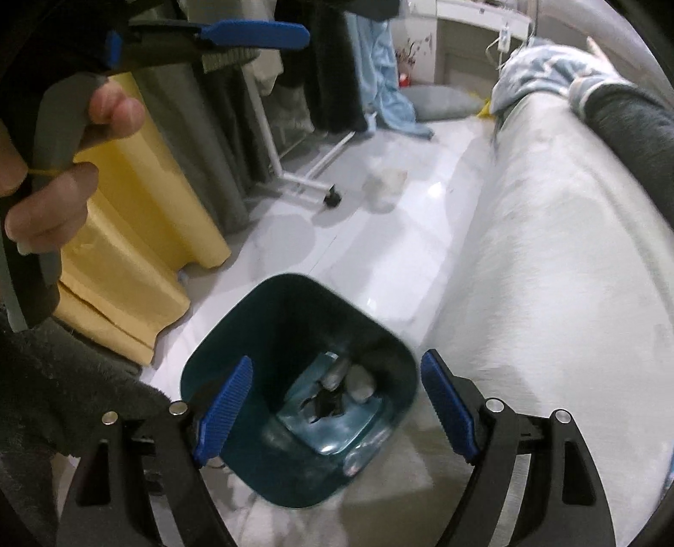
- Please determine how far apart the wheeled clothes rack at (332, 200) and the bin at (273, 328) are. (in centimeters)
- 47.2 centimeters
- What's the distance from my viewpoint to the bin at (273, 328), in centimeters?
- 36.4 centimeters
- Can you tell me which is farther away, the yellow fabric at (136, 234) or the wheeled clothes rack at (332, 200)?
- The wheeled clothes rack
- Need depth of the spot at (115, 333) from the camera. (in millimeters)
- 448 millimeters
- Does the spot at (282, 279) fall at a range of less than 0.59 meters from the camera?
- Yes
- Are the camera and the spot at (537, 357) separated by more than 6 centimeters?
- Yes
